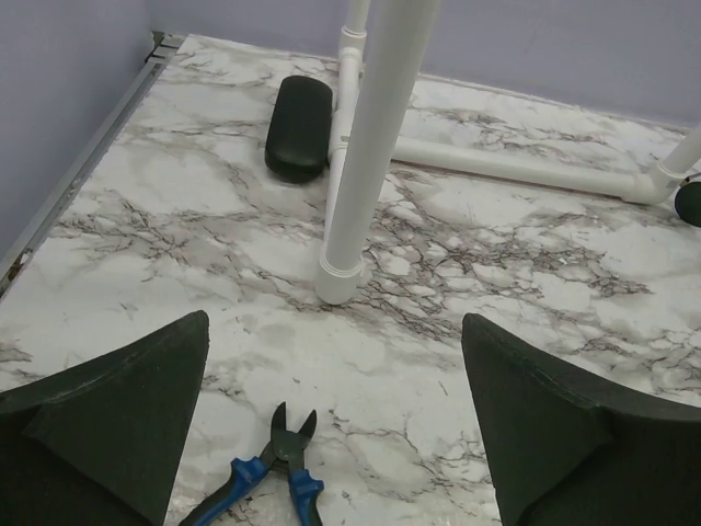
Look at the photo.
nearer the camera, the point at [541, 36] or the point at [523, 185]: the point at [523, 185]
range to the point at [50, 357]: 28.9 cm
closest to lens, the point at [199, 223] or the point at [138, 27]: the point at [199, 223]
